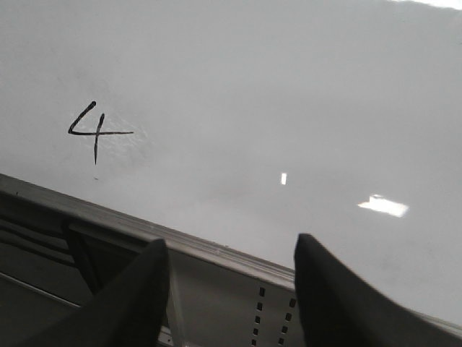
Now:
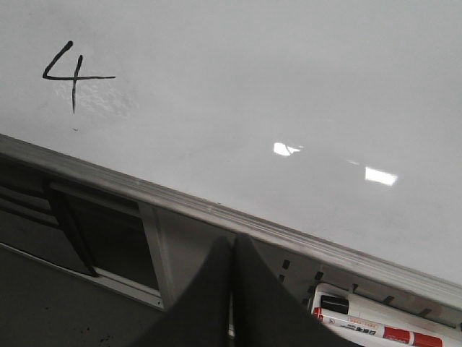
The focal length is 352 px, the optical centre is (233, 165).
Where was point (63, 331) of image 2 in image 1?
out of view
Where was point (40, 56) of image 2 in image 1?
[67, 113]
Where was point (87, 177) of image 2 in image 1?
[106, 222]
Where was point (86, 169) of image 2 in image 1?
[105, 215]
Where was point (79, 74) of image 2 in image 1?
[101, 130]
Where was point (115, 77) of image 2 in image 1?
[133, 132]
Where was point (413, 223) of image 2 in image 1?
[407, 264]
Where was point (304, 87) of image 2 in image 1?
[301, 140]
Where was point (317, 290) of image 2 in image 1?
hidden
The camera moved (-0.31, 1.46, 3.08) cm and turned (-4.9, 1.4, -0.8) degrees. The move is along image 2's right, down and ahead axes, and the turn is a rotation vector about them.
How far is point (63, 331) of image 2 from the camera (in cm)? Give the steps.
In image 1: out of view, so can't triangulate
Depth: about 101.6 cm
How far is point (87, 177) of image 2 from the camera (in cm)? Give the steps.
In image 1: (106, 222)
Lens distortion: small
Corrected for the turn = (106, 222) rotated by (4.9, -1.4, 0.8) degrees = (97, 190)
Disparity in y = 190 - 177 = 13 px
Pixels from centre = 190 - 165 = 25 px
Depth = (focal length * move down - pixels from centre * move ahead) / disparity = (352 * 1.46 - 25 * 3.08) / 13 = (513.92 - 77) / 13 = 436.92 / 13 = 33.6 cm
